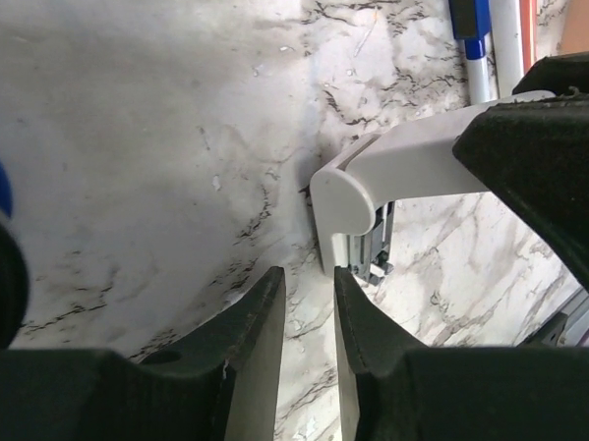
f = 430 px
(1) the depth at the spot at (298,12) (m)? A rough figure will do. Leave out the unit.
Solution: 0.13
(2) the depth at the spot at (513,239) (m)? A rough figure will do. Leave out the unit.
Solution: 0.31
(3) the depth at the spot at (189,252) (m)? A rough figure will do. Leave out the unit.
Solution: 0.13
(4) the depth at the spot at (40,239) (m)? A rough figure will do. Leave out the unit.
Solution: 0.11
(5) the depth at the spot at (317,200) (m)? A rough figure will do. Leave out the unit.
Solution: 0.15
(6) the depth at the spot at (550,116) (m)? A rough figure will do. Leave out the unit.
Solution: 0.07
